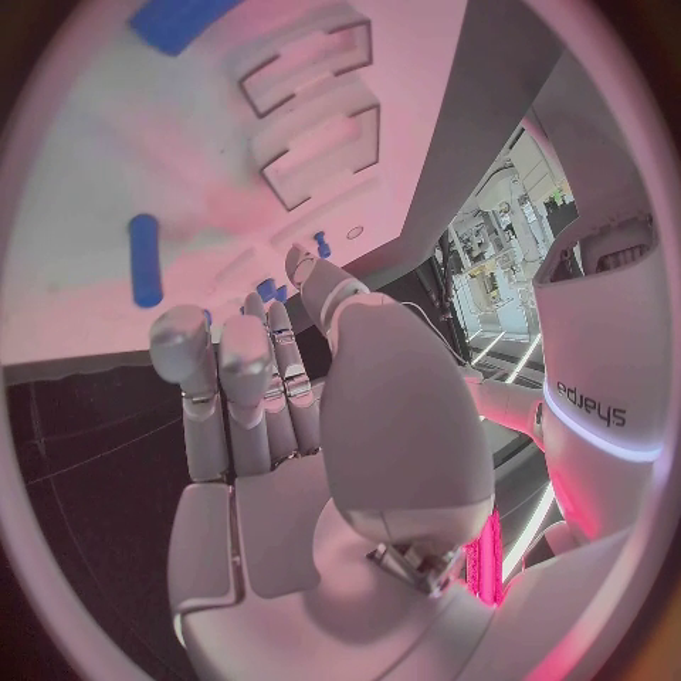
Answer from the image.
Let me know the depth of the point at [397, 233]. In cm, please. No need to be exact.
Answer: About 29 centimeters.
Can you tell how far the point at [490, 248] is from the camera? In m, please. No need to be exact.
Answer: About 2.69 meters.
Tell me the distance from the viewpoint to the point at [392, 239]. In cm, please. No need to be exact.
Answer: About 30 centimeters.
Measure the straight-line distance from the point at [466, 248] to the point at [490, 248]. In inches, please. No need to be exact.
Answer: About 19 inches.
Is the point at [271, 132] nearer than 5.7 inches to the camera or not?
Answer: Yes.
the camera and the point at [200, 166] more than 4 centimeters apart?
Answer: Yes.
